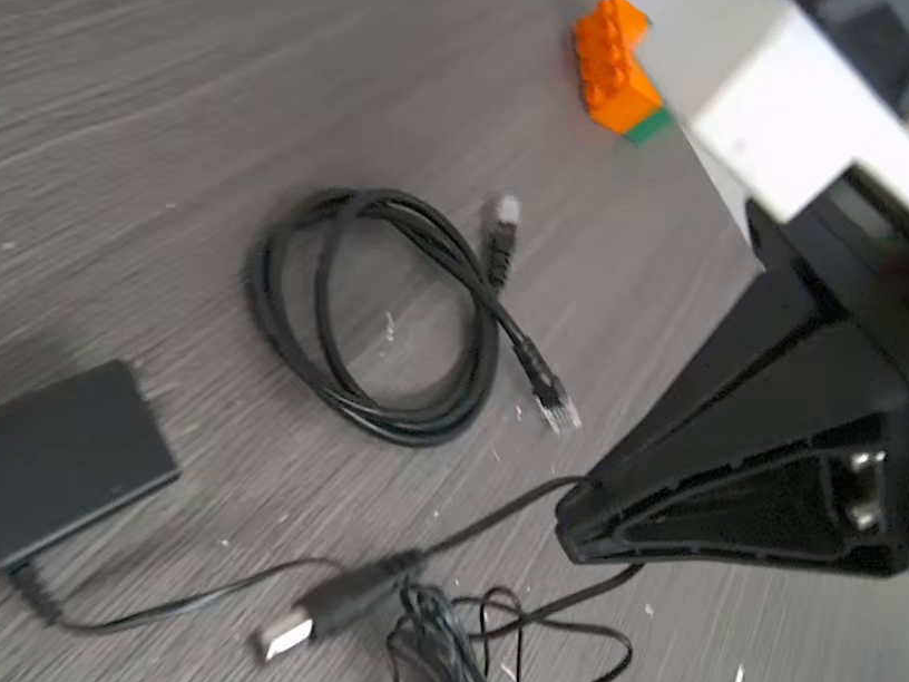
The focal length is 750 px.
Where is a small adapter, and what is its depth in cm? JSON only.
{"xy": [52, 460], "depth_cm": 18.4}
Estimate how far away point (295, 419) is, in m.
0.261
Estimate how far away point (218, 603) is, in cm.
22.6
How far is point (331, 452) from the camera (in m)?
0.266
